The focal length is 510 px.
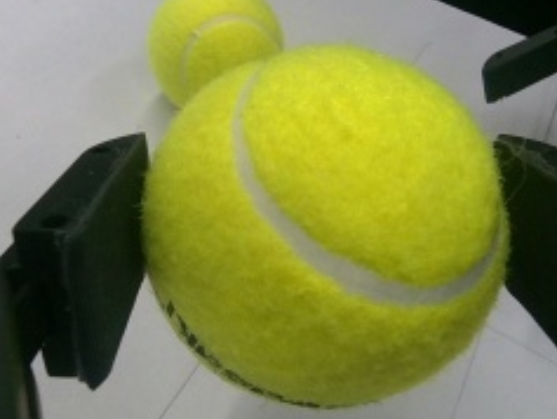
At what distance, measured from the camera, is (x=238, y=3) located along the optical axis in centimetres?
22.9

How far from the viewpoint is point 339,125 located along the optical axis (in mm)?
66

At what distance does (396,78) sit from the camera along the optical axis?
72 mm

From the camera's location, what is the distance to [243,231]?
6.4cm

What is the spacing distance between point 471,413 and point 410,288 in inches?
6.22

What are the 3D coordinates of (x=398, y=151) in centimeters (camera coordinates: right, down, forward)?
(1.5, -0.7, 6.5)

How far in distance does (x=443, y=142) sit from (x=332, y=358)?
0.032m

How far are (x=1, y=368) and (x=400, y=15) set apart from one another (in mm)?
370

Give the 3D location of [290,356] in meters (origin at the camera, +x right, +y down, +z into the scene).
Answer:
(0.002, 0.019, 0.066)

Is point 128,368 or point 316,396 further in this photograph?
point 128,368

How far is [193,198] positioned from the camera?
0.068 meters

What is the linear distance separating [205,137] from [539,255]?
0.062 metres

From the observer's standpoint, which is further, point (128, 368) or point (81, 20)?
point (81, 20)

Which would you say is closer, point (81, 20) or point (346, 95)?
point (346, 95)

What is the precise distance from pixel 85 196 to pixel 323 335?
41 mm

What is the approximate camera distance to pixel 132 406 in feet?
0.579

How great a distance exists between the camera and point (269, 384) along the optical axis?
72 mm

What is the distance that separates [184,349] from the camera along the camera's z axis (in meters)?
0.192

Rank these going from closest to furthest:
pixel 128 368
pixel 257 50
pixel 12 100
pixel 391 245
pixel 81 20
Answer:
pixel 391 245 < pixel 128 368 < pixel 257 50 < pixel 12 100 < pixel 81 20

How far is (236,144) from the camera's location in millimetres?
67

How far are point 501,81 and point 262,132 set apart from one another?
22.1 cm

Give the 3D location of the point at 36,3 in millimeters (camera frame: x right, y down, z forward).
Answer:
(-146, -124, 310)

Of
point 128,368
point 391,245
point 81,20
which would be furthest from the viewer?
point 81,20
